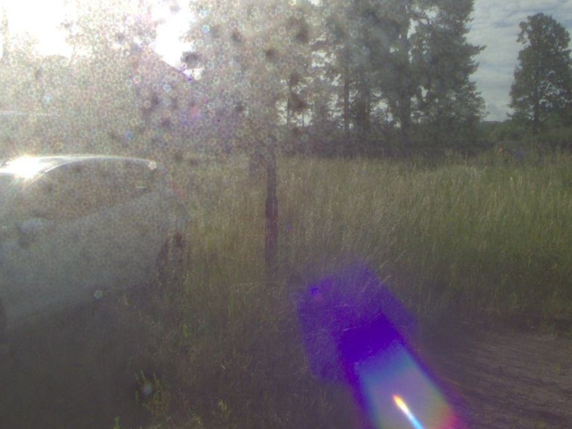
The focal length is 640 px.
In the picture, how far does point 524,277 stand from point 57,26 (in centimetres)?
6655

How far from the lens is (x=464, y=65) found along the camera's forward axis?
46.3 meters

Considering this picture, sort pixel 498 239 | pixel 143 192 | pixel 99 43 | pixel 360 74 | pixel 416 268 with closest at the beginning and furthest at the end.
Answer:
pixel 416 268 < pixel 143 192 < pixel 498 239 < pixel 360 74 < pixel 99 43

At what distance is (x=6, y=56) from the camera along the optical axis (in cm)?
3468

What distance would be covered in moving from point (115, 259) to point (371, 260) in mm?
2373

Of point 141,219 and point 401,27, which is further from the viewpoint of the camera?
point 401,27

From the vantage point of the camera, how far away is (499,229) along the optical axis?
7296 mm

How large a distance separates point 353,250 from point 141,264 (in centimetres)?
232

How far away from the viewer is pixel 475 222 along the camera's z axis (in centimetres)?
699

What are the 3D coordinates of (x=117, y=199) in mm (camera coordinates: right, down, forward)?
(-1614, -138, 5994)

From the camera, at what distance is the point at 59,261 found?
512 cm

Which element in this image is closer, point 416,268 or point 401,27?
point 416,268

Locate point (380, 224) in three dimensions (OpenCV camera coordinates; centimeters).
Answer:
(73, 7, 505)

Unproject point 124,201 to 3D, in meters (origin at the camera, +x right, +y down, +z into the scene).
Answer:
(-1.53, -0.12, 5.96)

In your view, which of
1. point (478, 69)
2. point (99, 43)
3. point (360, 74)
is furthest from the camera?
point (99, 43)

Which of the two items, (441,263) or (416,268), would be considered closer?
(416,268)

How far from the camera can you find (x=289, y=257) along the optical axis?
4868 millimetres

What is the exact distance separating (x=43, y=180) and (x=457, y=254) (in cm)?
432

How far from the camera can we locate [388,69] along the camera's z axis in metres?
55.6

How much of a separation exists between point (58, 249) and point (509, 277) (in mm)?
4174

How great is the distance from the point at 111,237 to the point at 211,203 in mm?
5531

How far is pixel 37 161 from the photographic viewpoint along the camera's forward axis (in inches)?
220

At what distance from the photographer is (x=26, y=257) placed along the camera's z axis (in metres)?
4.83
